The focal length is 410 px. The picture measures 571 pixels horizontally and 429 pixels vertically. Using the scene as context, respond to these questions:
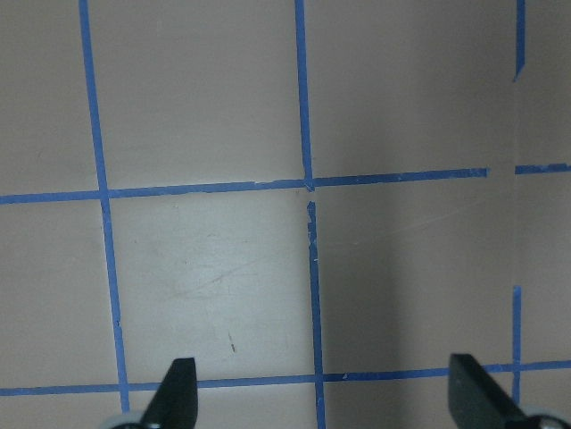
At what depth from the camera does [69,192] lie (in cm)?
47.9

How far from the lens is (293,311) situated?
0.49 m

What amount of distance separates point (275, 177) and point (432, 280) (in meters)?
0.22

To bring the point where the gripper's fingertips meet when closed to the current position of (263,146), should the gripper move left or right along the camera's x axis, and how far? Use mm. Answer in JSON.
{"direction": "left", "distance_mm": 40}

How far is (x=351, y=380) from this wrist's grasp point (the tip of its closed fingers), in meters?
0.38

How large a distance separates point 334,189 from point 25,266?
37.7 cm

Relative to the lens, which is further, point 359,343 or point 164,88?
point 359,343

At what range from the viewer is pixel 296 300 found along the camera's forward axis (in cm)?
49.2

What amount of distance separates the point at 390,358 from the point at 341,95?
0.32 m

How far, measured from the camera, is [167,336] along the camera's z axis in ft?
1.64

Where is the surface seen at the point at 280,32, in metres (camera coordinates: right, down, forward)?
(-0.008, -0.202, 0.455)

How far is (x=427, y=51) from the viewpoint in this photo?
45.6 centimetres

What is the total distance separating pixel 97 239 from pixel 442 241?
40.3 cm

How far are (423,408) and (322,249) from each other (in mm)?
234

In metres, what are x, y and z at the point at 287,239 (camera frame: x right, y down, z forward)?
(0.000, 0.027, 0.483)

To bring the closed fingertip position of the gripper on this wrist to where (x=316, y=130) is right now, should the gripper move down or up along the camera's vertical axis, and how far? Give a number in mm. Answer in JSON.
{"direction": "up", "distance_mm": 155}

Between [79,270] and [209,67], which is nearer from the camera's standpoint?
[209,67]

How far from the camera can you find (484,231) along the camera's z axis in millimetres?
479

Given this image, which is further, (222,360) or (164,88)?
(222,360)

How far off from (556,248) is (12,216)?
63.7 centimetres

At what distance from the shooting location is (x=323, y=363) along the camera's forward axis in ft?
1.65

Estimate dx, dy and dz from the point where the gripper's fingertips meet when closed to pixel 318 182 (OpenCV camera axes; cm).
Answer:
(2.2, -9.6, 31.5)

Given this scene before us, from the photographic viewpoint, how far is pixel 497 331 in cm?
49.4

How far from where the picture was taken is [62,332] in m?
0.50

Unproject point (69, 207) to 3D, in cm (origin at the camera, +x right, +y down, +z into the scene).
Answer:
(-25.5, -1.0, 48.2)
